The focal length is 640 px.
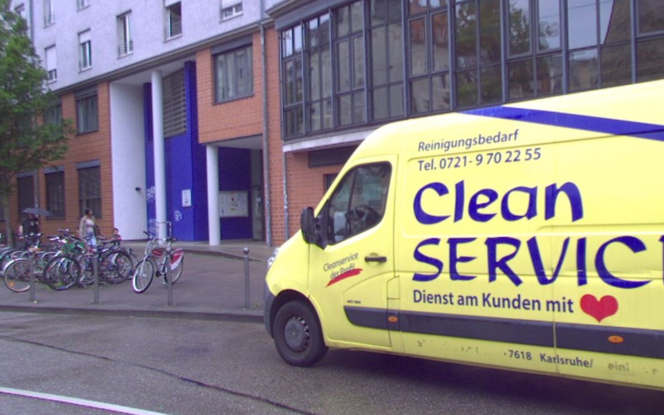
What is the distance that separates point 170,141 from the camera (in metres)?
26.4

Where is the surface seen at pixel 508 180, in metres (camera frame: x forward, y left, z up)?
(5.02, -1.40, 0.21)

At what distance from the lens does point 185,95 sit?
98.0 ft

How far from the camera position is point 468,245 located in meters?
5.20

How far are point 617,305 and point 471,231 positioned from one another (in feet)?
4.22

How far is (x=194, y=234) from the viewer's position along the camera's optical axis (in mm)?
24862

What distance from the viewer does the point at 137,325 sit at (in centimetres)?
1064

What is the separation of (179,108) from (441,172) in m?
22.5

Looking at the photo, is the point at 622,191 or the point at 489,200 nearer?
the point at 622,191

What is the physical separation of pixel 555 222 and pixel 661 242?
76 cm

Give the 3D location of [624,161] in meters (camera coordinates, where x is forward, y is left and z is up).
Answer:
(4.41, -2.06, 0.32)

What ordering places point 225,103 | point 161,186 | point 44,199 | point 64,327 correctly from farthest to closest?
point 44,199, point 161,186, point 225,103, point 64,327

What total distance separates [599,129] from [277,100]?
1679 cm

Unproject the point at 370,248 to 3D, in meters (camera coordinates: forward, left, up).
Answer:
(5.94, -0.36, -0.37)

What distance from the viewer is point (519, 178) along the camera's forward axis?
4.95 meters

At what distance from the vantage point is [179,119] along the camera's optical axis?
2663cm

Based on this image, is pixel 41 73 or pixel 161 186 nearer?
pixel 161 186

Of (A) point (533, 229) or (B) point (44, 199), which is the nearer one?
(A) point (533, 229)

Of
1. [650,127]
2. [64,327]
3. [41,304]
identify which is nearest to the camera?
[650,127]

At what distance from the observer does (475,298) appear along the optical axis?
5.15 m

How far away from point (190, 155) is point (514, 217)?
21158 mm

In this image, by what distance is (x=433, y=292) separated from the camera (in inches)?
214

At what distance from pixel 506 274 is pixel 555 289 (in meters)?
0.41
